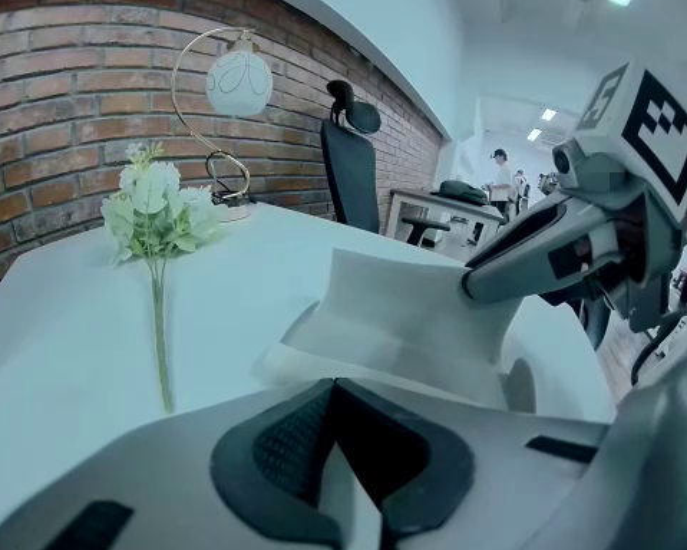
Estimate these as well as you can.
From the camera, how far is point (165,259)? Reply in plain English. About 20.5 cm.
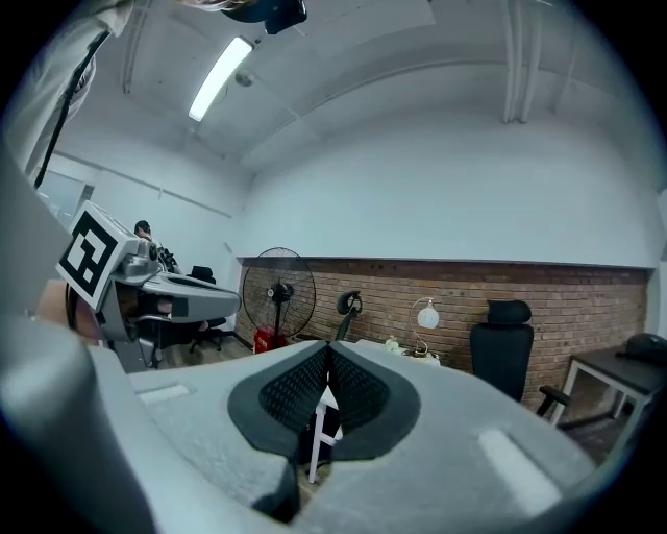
From the camera, how far is point (368,120)? Reply in plain English. About 149.1 cm.
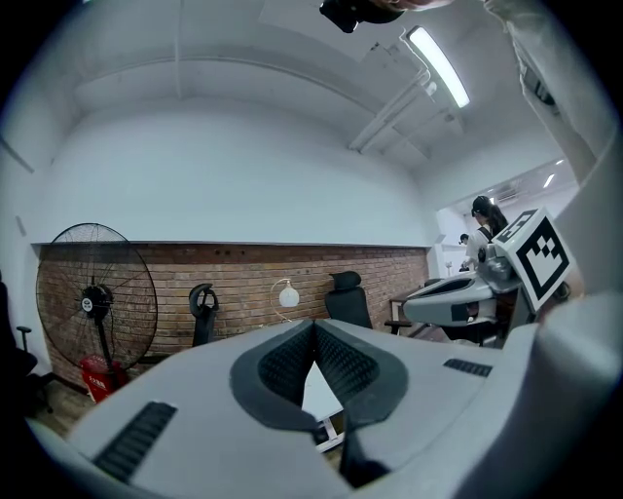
From the camera, how far is point (274,307)? Reply in plain English. About 109.7 cm.
